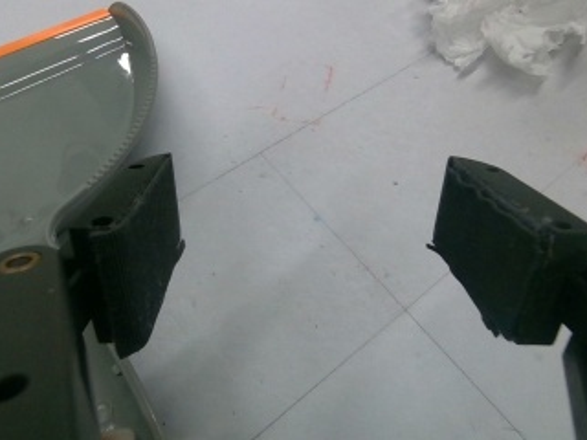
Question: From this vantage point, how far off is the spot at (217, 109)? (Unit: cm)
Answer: 19.8 cm or so.

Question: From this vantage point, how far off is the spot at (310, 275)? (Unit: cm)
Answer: 15.6 cm or so.

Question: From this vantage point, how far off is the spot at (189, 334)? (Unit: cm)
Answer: 14.4 cm or so.

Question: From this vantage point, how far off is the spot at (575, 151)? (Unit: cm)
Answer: 18.8 cm or so.

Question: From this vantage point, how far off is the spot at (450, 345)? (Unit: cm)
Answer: 14.4 cm or so.

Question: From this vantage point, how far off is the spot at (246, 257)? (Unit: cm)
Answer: 15.9 cm or so.

